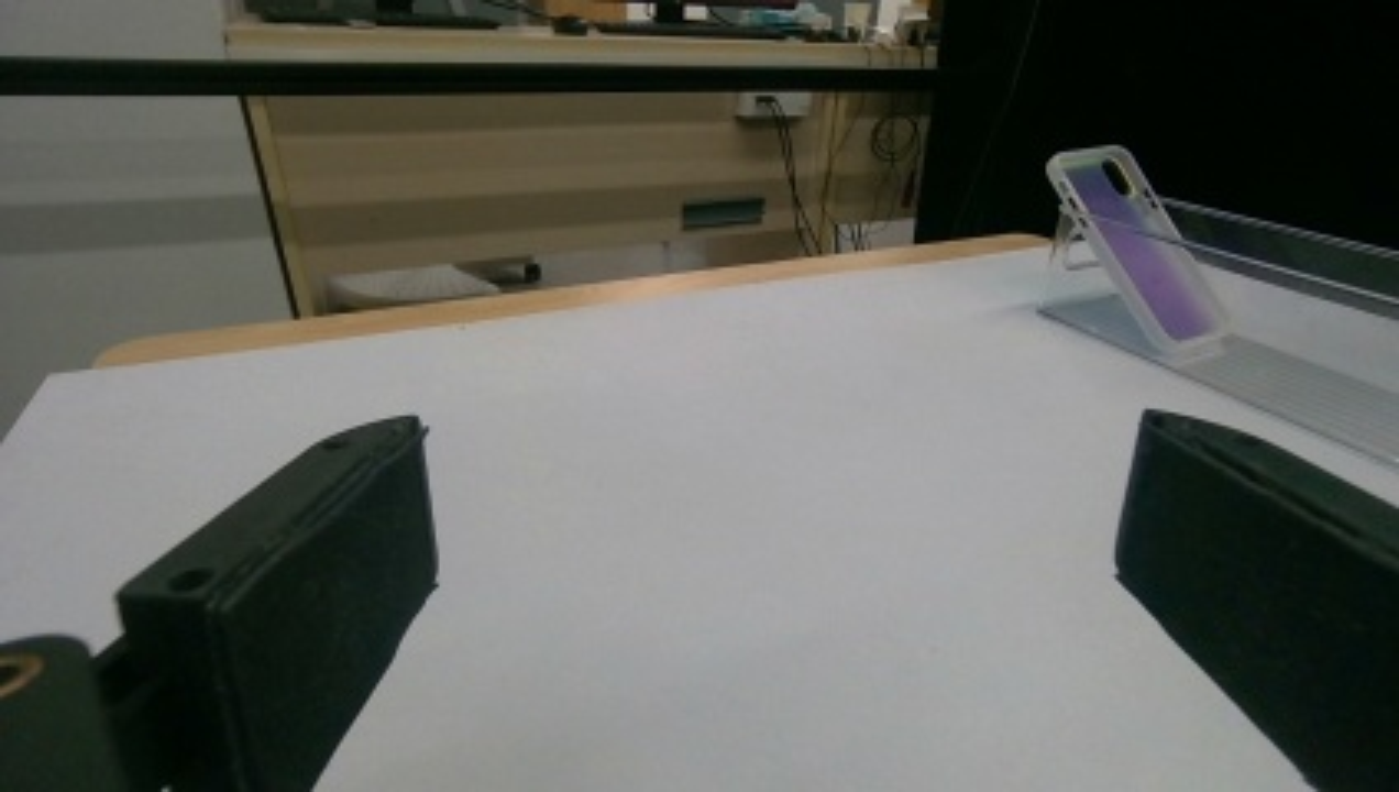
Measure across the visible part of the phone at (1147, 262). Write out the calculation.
Actual size ≈ 15.4 cm
Endpoints: (1077, 150), (1203, 351)
Size in the image = √((1203 − 1077)² + (351 − 150)²) = 237 px
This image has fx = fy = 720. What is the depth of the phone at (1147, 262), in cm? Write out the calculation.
Depth = focal length × actual size / size in the image = 720 × 15.4 / 237 = 46.8 cm
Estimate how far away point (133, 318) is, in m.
1.199
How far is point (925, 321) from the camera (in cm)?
46.6
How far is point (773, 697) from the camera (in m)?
0.205
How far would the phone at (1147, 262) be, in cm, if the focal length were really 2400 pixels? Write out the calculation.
Depth = focal length × actual size / size in the image = 2400 × 15.4 / 237 = 155.9 cm
